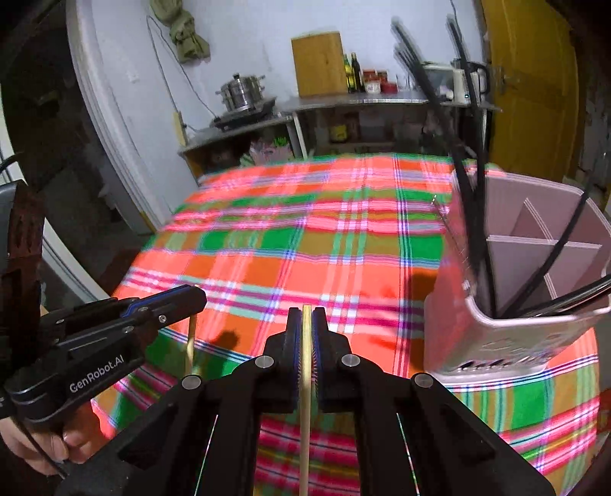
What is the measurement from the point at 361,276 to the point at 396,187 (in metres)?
0.184

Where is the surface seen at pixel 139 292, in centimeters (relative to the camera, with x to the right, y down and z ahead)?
(-26.8, 5.9, 31.5)

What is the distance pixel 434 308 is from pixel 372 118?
139.2 cm

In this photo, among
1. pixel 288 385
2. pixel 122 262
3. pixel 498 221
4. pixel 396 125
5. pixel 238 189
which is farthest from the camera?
pixel 122 262

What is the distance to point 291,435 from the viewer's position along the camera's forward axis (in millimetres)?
153

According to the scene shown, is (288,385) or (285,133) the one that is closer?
(288,385)

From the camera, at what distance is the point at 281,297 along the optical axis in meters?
0.255

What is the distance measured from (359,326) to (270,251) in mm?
150

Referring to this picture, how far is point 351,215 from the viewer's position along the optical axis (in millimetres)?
317

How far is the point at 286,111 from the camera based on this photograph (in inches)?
39.44

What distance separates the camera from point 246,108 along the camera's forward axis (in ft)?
3.416

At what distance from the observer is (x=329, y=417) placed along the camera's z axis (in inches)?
6.25

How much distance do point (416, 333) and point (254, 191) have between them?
1.284 feet

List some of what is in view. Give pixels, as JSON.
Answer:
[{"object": "pink divided utensil holder", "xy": [508, 331]}]

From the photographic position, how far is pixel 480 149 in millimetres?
71

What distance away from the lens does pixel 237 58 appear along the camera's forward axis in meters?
1.101

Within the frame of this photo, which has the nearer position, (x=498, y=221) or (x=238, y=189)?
(x=498, y=221)

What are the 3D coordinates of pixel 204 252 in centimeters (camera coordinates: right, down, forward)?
(-15.2, -0.6, 33.9)
